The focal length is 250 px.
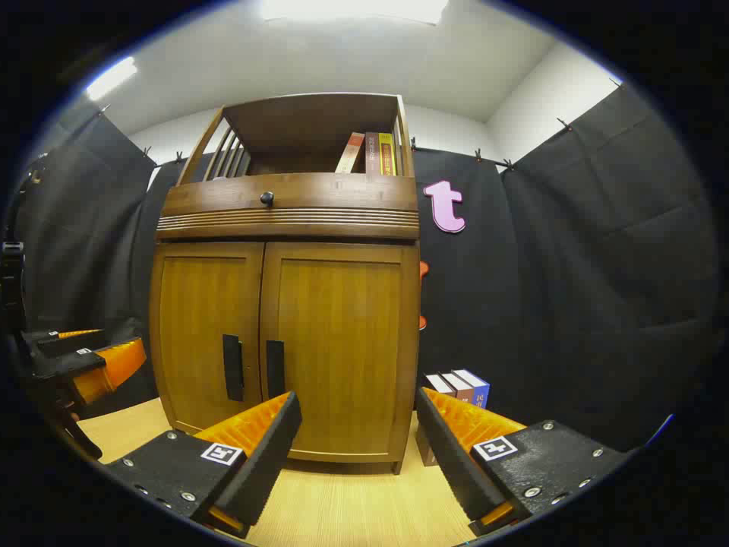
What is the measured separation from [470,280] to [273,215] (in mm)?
712

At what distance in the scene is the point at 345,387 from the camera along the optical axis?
377 millimetres

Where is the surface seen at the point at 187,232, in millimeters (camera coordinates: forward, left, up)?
(391, 358, 98)

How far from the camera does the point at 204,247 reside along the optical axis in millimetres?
398

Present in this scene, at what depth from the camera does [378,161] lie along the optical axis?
0.550 metres

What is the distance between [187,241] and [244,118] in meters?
0.531

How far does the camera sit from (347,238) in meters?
0.423

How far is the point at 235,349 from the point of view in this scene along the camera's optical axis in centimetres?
35.1

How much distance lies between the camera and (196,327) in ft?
1.231

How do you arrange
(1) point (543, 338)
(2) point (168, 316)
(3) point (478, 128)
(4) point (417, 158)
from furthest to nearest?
(3) point (478, 128) → (4) point (417, 158) → (1) point (543, 338) → (2) point (168, 316)

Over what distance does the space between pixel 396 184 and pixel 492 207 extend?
708 millimetres

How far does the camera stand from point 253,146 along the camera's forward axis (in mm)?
726

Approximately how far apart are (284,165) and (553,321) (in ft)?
3.836

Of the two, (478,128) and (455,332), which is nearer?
(455,332)

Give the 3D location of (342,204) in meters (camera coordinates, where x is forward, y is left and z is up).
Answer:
(0.416, 0.039, 0.139)

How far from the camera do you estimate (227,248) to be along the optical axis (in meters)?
0.400

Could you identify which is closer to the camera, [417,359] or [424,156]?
[417,359]
